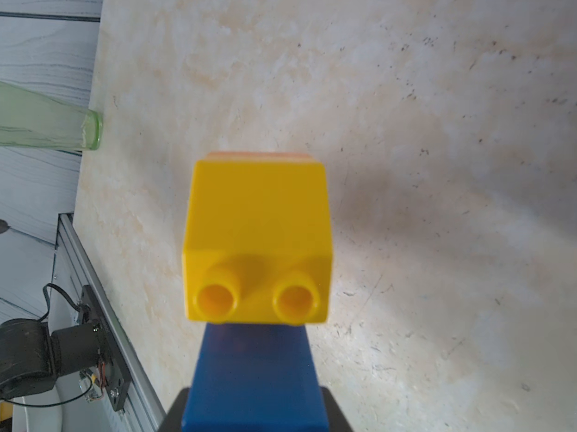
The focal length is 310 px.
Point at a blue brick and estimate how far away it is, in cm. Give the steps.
Position in the image: (255, 418)
Endpoints: (187, 400), (323, 400)
Apparent span = 323 - 187 = 136 px
True span ~ 3.2 cm
Depth = focal length * true span / apparent span = 310 * 3.2 / 136 = 7.3 cm
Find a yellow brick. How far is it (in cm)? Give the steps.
Position in the image: (230, 279)
Endpoints: (185, 236), (331, 240)
Apparent span = sqrt((331 - 185)**2 + (240 - 236)**2) = 146 px
True span ~ 3.2 cm
Depth = focal length * true span / apparent span = 310 * 3.2 / 146 = 6.8 cm
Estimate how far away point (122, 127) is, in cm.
43.2
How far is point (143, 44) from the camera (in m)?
0.383
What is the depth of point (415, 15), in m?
0.163
